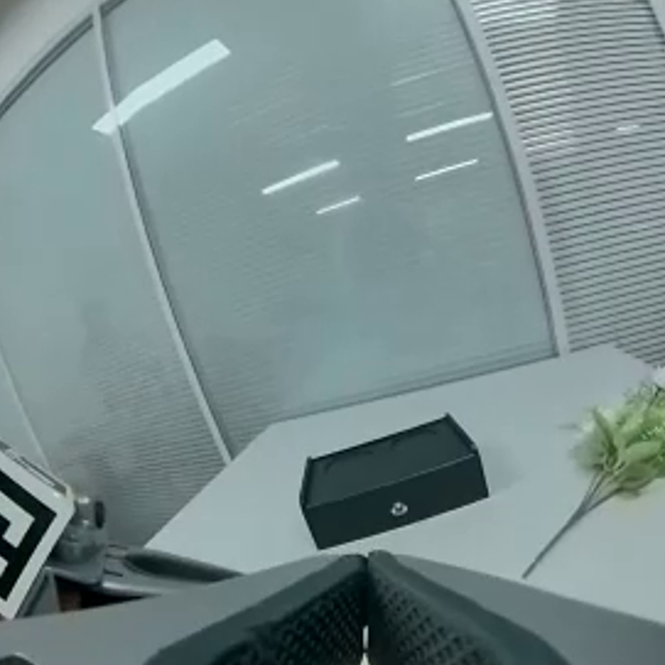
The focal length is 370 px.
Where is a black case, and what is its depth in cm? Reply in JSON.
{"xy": [420, 472], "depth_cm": 46.9}
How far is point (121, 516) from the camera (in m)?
1.43
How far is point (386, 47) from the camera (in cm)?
83.1
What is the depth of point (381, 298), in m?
1.01
